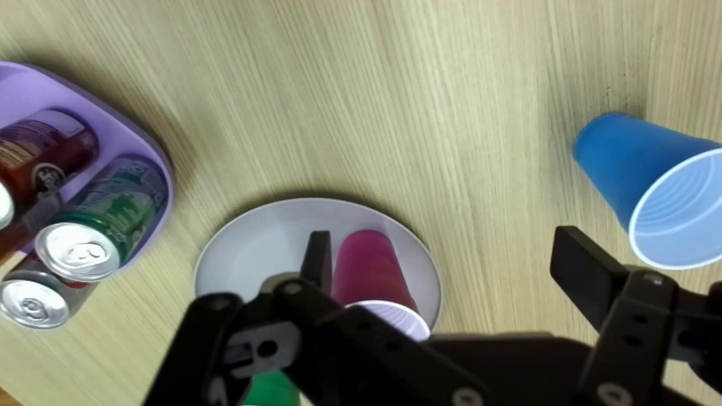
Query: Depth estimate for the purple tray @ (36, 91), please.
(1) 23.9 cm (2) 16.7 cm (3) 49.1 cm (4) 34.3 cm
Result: (4)
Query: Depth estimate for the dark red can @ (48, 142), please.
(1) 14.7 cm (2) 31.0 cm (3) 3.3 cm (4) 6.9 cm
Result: (2)
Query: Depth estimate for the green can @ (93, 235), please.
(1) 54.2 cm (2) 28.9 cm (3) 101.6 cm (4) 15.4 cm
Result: (2)
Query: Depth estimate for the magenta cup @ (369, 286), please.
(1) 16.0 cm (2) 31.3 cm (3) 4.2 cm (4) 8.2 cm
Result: (2)
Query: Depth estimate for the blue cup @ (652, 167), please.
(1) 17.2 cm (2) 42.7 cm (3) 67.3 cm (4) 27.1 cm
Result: (4)
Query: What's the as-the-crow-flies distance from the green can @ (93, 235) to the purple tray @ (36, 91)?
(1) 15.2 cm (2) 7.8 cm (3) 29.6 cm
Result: (1)
